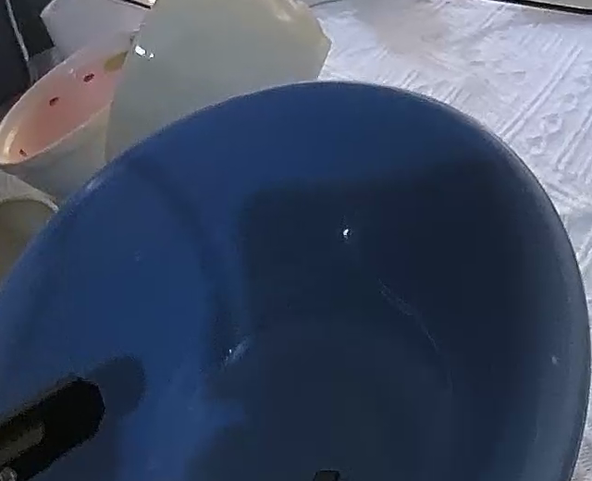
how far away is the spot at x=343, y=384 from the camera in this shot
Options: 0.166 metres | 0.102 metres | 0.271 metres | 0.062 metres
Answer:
0.166 metres
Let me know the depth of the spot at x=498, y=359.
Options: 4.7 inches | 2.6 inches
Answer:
4.7 inches
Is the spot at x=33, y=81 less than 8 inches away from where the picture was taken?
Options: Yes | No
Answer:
No
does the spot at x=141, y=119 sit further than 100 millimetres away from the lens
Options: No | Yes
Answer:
Yes
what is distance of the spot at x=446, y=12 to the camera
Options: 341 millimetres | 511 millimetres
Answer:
341 millimetres
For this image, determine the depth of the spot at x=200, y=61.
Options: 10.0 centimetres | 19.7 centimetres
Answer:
19.7 centimetres
